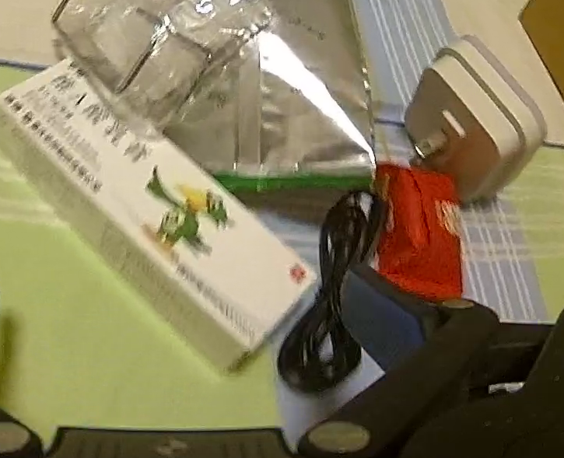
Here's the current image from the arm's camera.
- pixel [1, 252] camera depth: 7.2 in.
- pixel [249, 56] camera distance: 8.5 in.
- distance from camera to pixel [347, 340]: 8.2 in.
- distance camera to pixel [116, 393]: 6.9 in.
